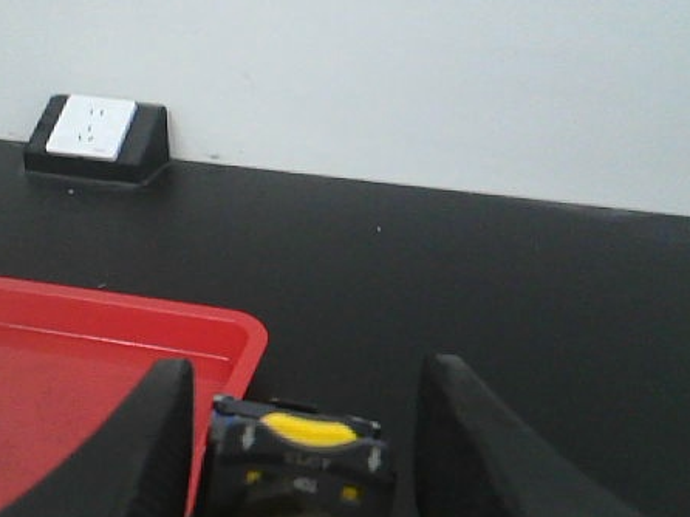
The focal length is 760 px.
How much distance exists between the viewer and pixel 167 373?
10.9cm

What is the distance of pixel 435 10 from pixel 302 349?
415 millimetres

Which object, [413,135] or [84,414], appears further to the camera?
[413,135]

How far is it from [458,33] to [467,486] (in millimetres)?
780

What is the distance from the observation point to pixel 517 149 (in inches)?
34.28

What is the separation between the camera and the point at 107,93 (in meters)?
0.93

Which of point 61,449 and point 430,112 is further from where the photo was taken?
point 430,112

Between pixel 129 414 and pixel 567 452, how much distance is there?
1.551 ft

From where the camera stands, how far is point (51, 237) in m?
0.75

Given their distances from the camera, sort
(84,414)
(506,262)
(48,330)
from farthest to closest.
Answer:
1. (506,262)
2. (48,330)
3. (84,414)

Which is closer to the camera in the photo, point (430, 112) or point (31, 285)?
point (31, 285)

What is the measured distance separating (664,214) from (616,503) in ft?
2.80

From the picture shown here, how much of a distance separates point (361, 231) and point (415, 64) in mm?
202

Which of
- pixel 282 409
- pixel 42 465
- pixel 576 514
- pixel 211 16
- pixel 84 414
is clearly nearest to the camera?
pixel 576 514

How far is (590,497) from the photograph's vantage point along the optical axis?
0.08 m

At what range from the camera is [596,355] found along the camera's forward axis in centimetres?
62.5

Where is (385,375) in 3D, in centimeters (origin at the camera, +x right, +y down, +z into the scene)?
(3.0, 8.8, 58.3)

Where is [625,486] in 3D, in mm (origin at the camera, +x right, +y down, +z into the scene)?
(175, 142, 500)

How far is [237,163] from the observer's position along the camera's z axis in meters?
0.94

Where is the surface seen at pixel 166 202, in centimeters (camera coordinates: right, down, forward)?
(-19.8, -6.2, 83.7)

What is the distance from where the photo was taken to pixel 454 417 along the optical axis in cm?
10.0

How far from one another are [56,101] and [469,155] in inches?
19.74

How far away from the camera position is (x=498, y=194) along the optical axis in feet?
2.94
